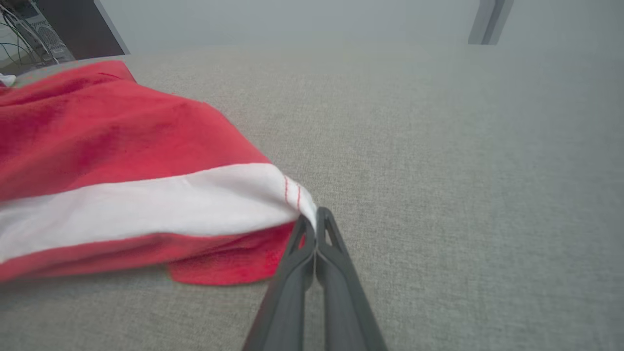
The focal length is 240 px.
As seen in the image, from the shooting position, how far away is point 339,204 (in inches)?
5.38

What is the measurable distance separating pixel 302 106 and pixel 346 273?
165mm

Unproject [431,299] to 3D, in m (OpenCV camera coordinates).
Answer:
(0.052, 0.046, 0.105)

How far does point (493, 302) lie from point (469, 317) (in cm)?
1.3

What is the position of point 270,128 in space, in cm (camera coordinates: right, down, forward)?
(-3.2, -5.2, 18.5)

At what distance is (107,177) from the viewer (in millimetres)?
131

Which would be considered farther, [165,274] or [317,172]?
[317,172]

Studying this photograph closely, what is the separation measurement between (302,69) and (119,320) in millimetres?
251

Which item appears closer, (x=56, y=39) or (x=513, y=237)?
(x=513, y=237)

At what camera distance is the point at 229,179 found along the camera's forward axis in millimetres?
115

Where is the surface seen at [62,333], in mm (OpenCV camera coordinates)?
(-127, 70, 115)

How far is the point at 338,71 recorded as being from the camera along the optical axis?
0.783 ft

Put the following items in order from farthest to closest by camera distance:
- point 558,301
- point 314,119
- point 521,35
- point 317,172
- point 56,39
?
1. point 56,39
2. point 521,35
3. point 314,119
4. point 317,172
5. point 558,301

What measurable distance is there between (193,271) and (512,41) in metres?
0.730

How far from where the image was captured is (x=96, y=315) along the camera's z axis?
0.117m

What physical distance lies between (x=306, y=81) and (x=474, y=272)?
0.676 ft

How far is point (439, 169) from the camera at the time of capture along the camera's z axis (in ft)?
0.481

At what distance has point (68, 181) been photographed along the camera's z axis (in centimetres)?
13.3

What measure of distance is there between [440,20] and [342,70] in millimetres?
441

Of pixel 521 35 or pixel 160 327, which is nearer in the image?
pixel 160 327

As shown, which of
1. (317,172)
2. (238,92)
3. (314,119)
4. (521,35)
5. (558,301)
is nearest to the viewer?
(558,301)

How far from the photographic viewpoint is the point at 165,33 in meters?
0.658

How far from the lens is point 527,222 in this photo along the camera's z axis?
0.397ft
